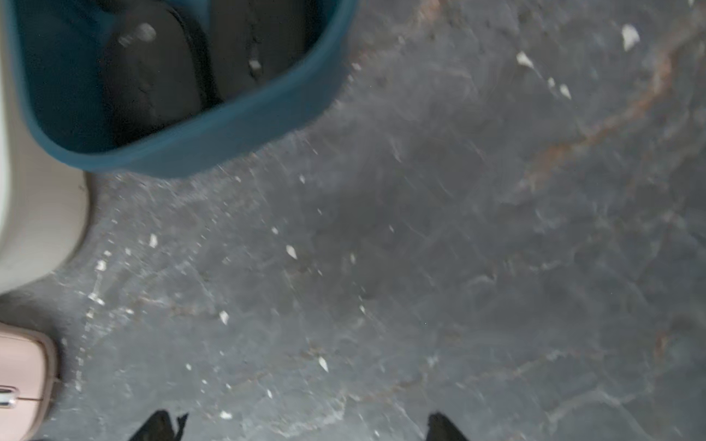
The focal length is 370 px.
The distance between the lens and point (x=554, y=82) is 20 cm.
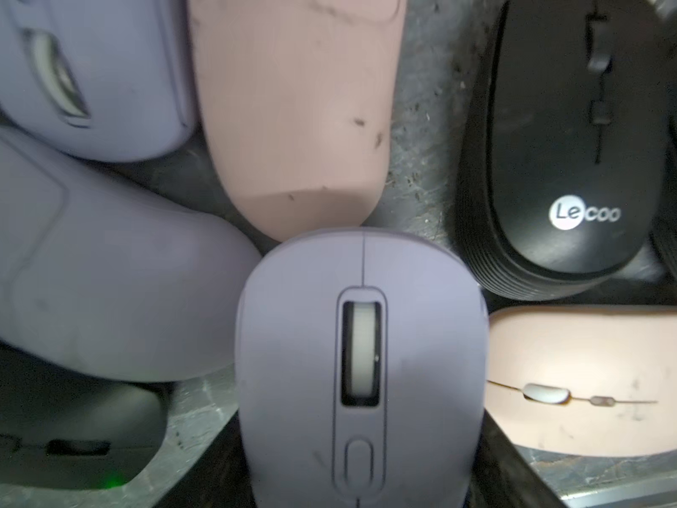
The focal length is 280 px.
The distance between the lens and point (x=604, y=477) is 13 cm.
